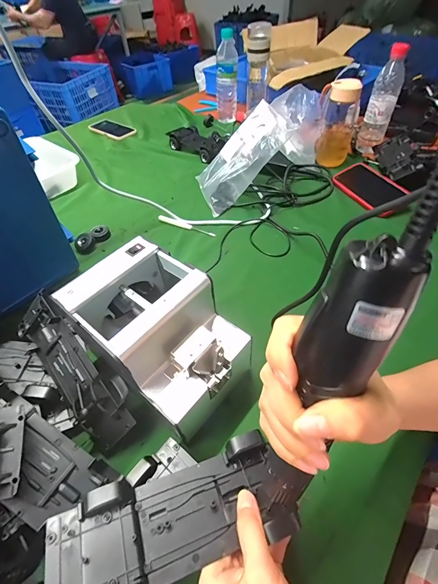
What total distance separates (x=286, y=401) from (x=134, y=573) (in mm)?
180

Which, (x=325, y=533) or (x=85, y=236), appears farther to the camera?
(x=85, y=236)

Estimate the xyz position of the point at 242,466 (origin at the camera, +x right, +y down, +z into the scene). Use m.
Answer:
(0.022, 0.162, 0.270)

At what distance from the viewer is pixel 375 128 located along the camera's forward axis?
749mm

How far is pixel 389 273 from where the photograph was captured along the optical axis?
0.13m

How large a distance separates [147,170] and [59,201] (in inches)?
9.78

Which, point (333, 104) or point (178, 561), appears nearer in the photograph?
point (178, 561)

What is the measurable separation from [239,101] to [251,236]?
726 millimetres

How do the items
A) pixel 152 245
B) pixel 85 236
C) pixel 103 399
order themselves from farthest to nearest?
1. pixel 85 236
2. pixel 152 245
3. pixel 103 399

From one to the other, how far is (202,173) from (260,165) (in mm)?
172

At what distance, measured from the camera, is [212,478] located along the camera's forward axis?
263mm

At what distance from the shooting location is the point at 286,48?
3.653ft

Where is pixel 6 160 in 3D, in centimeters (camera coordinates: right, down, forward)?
(-25.0, -15.4, 34.1)

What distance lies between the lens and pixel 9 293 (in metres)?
0.45

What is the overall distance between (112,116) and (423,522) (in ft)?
4.29

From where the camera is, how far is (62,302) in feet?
0.98

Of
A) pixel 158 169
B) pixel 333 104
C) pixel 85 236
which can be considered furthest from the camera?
pixel 158 169

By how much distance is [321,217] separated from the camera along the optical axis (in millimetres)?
595

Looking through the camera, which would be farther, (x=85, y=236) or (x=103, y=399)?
(x=85, y=236)

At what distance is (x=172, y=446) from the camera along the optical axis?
0.32m

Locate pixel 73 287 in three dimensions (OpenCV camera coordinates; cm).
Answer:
(-15.5, -0.4, 30.9)

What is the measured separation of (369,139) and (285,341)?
2.766 ft

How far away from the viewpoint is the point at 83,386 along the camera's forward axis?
0.33 metres
